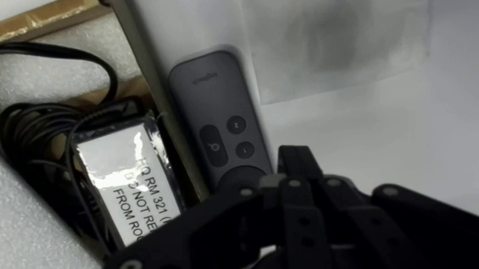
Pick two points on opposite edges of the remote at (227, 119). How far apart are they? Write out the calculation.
Physical span ≈ 4.4 cm
Edge pixels: (191, 131), (255, 111)
Apparent span = √((255 - 191)² + (131 - 111)²) = 67 px
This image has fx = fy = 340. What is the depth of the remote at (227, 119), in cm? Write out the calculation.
Distance from the camera = focal length × physical span / apparent span = 340 × 4.4 / 67 = 22.3 cm
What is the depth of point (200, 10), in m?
0.20
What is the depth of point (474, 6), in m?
0.21
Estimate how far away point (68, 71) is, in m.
0.20
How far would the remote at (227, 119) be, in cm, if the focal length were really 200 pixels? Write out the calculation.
Distance from the camera = focal length × physical span / apparent span = 200 × 4.4 / 67 = 13.1 cm
